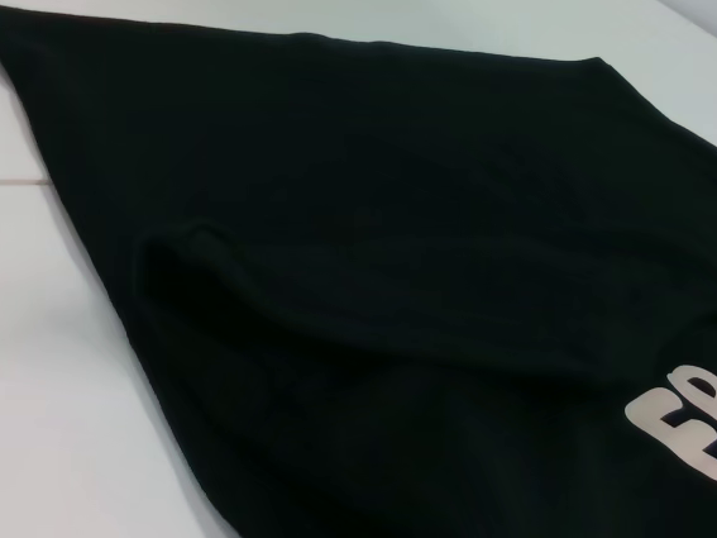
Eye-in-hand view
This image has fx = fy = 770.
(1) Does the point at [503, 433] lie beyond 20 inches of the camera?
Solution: no
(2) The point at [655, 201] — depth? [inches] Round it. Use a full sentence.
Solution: The point at [655, 201] is at a depth of 20 inches.
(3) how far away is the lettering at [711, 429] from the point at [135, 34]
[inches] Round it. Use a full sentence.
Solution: A straight line from the point at [135, 34] to the lettering at [711, 429] would be 15 inches long.
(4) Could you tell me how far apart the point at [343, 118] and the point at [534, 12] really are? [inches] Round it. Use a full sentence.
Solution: The Euclidean distance from the point at [343, 118] to the point at [534, 12] measures 17 inches.
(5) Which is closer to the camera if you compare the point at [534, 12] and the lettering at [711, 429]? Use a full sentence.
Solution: Between the lettering at [711, 429] and the point at [534, 12], the nearer to the camera turns out to be the lettering at [711, 429].
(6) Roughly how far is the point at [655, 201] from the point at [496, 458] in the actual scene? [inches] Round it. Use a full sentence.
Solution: The direct distance between the point at [655, 201] and the point at [496, 458] works out to 12 inches.
